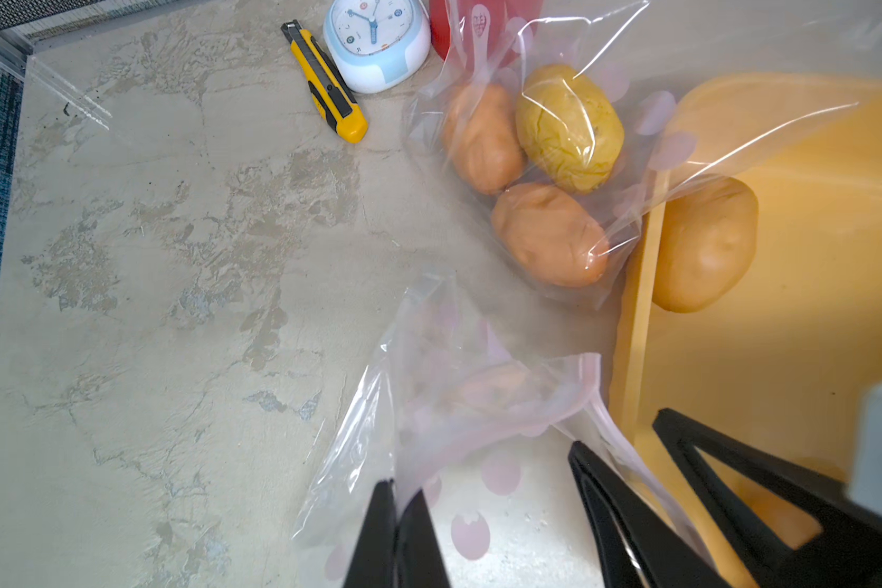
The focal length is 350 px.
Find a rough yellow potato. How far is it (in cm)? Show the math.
Pixel: (570, 130)
Edges: (524, 85), (612, 168)
Size in pixels = sqrt((612 - 524)^2 + (168 - 85)^2) = 121 px
Real size ≈ 8.4 cm
Distance from the camera = focal length * real size / size in pixels = 350 * 8.4 / 121 = 24.3 cm
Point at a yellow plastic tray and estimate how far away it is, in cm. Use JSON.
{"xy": [767, 366], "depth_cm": 26.3}
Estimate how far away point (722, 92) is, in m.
0.24
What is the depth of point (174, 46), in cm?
42.2
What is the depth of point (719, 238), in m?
0.23
